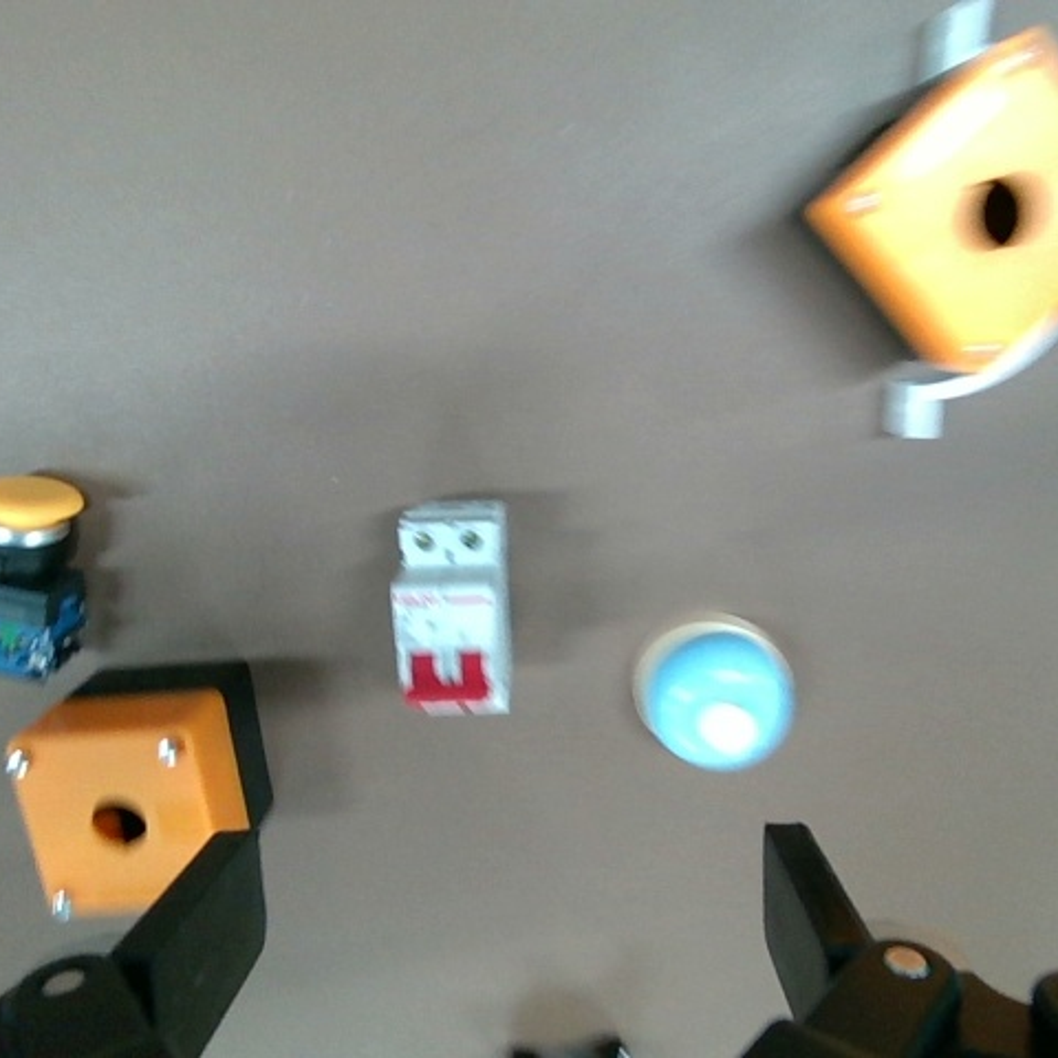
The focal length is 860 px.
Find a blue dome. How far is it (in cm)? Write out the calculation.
Position in the image: (713, 691)
Edge pixels: (633, 693), (794, 693)
Apparent size = 794 − 633 = 161 px
Real size ≈ 6.7 cm
Distance = focal length × real size / apparent size = 860 × 6.7 / 161 = 35.8 cm
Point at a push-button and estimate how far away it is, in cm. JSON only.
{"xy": [20, 578], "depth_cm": 33.4}
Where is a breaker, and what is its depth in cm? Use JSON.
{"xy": [455, 607], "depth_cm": 30.3}
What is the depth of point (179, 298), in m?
0.331
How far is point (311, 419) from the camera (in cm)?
34.5
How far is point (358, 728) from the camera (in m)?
0.385
